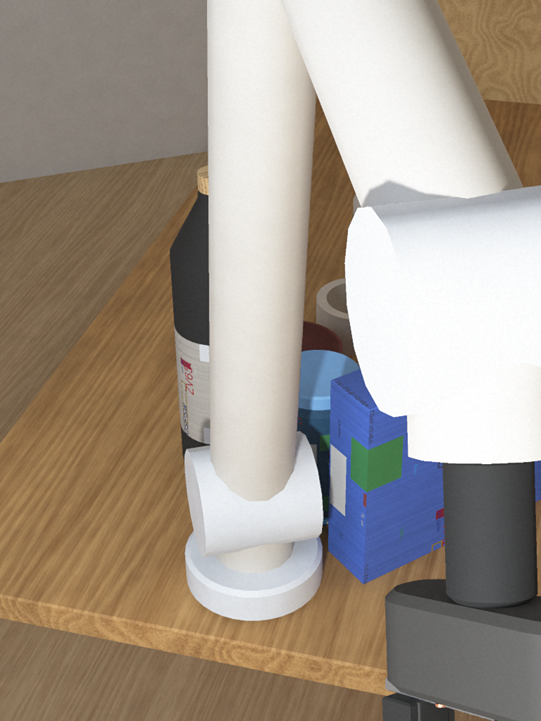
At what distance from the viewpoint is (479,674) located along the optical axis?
0.548 metres

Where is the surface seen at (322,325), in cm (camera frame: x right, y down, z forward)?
(5.8, -3.9, 142.2)

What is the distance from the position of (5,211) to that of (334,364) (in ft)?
8.757

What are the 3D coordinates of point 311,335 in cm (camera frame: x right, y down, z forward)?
(4.6, -2.8, 143.1)

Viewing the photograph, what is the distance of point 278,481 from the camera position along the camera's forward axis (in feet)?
3.418

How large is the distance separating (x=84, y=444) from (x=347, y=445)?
1.149 ft

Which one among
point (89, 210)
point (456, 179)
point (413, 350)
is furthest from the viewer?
point (89, 210)

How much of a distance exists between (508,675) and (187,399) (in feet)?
2.382

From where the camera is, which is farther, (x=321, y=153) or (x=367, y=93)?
(x=321, y=153)

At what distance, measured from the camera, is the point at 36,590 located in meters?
1.133

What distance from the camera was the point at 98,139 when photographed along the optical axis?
12.674ft

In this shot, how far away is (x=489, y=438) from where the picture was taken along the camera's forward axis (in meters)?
0.532

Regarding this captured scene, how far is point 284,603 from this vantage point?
108.9 centimetres

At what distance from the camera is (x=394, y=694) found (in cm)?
60.8

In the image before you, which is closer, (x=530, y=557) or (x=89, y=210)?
(x=530, y=557)

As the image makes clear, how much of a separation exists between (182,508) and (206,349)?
0.161m

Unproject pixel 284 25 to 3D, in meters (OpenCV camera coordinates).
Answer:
(0.008, -0.200, 0.759)

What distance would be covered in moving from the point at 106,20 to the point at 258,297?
2973mm

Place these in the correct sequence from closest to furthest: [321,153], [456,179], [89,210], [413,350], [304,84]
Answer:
[413,350] < [456,179] < [304,84] < [321,153] < [89,210]

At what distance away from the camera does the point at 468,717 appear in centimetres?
207.8

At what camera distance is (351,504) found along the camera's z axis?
1105 millimetres

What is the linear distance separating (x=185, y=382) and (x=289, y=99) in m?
0.473
